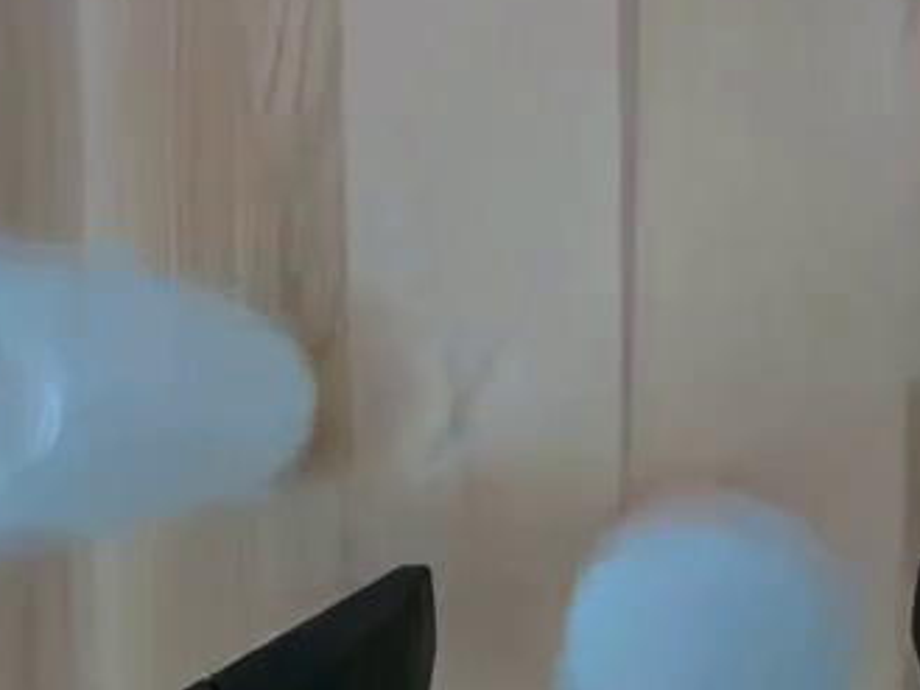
Q1. In the gripper frame, how far must I translate up or down so I'm aligned with the stubby translucent white bottle near (37, 400)?
[A] down by 3 centimeters
[B] up by 3 centimeters
A1. B

Q2. On which side, left or right, of the fingers is the stubby translucent white bottle near (37, 400)?
[A] left
[B] right
A2. A

Q3. Say the depth of the stubby translucent white bottle near (37, 400).
[A] 8 centimeters
[B] 14 centimeters
[C] 23 centimeters
[D] 5 centimeters
A3. A

